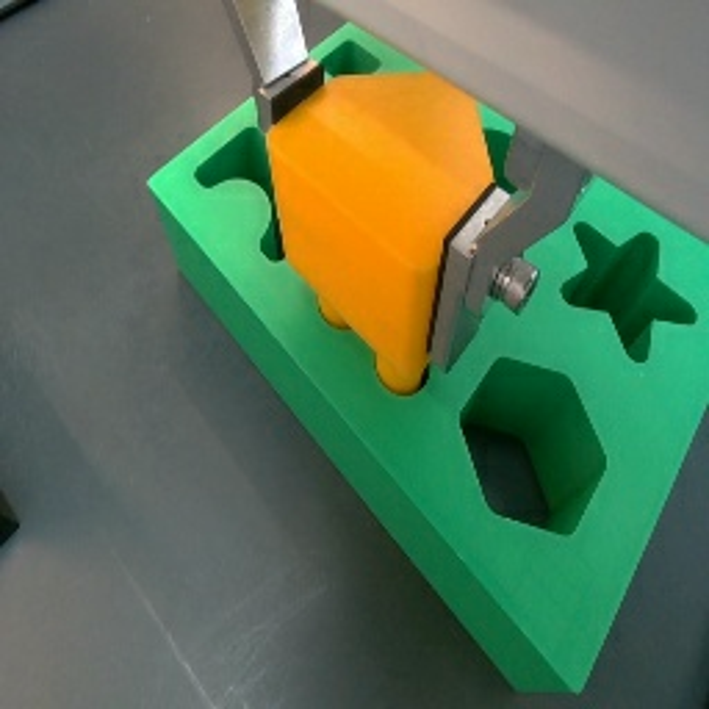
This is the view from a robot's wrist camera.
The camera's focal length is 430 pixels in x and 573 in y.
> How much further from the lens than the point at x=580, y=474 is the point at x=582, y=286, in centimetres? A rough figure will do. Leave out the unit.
4
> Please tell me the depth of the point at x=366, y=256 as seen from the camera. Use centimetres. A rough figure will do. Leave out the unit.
12
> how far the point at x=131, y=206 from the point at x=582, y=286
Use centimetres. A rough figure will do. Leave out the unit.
26
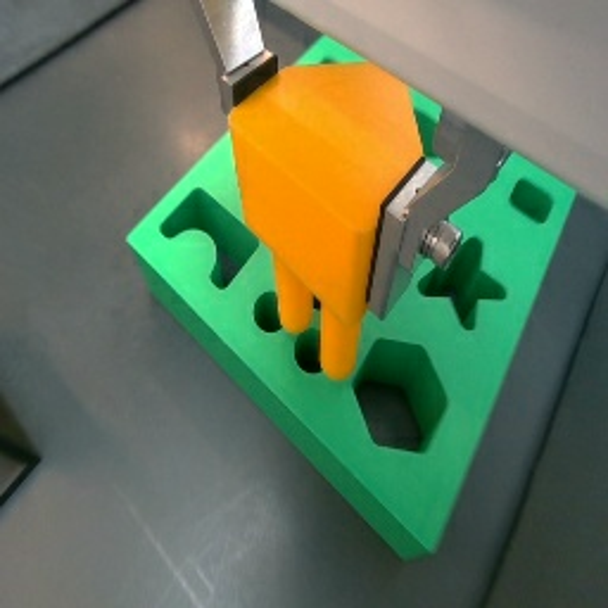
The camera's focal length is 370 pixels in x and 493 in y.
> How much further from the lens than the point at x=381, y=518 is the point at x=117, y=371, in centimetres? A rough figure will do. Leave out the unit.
6
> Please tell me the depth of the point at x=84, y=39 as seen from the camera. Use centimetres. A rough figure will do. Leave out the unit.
42
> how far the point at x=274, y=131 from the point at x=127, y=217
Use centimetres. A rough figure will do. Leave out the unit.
23
